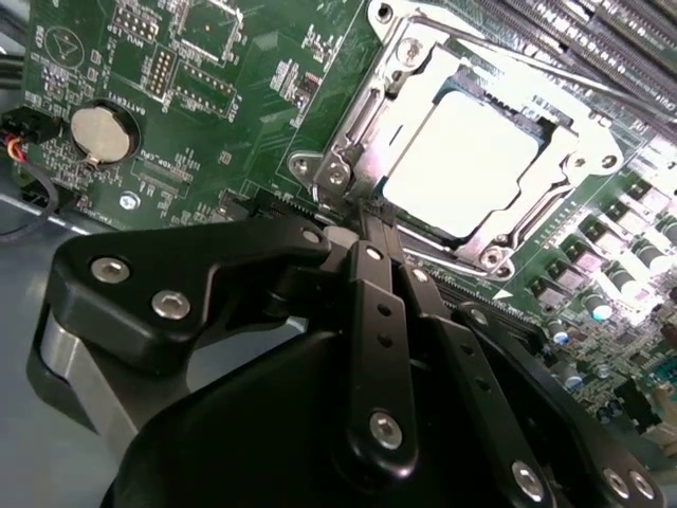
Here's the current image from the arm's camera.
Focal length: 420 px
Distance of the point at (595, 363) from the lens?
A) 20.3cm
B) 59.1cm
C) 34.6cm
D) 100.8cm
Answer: A)
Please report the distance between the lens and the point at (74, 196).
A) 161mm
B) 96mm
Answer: A)
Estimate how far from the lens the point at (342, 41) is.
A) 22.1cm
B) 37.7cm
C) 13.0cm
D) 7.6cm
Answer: C)
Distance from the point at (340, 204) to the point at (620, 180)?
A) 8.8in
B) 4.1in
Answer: B)
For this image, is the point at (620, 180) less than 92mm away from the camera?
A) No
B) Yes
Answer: A)
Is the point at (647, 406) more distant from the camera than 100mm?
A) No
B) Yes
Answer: B)
